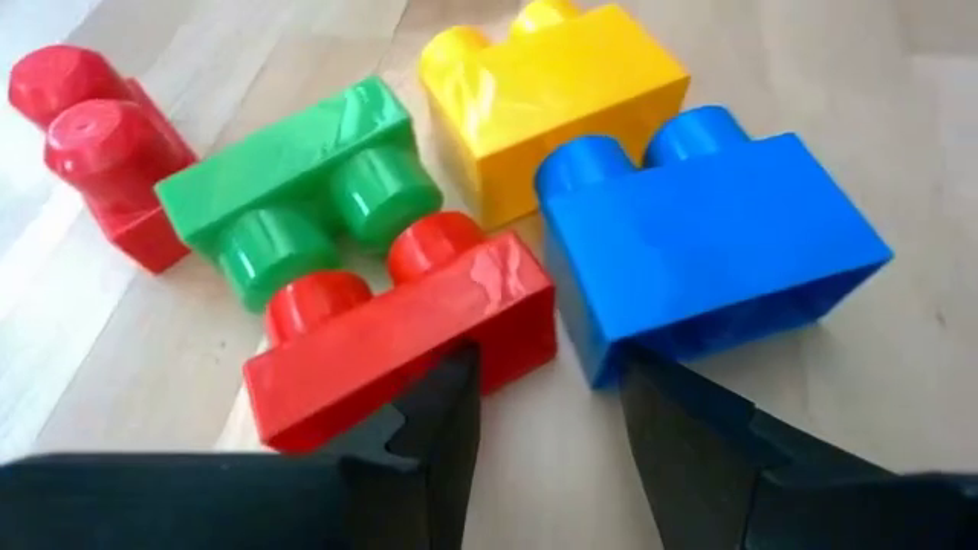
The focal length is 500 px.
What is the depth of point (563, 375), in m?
0.13
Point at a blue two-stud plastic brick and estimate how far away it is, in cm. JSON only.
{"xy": [706, 243], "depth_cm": 10.7}
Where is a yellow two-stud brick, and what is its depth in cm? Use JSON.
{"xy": [547, 92], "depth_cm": 13.3}
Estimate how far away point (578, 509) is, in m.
0.11
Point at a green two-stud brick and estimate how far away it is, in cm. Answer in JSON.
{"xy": [298, 193], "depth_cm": 12.4}
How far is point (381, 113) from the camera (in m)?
0.13
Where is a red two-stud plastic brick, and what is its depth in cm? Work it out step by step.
Position in the image: (405, 330)
Opposite edges: (244, 373), (545, 275)
Size in the image = sqrt((545 - 244)^2 + (373 - 275)^2) = 317 px
Physical size: about 6.5 cm
Distance from the camera = focal length * physical size / size in the image = 500 * 6.5 / 317 = 10.3 cm
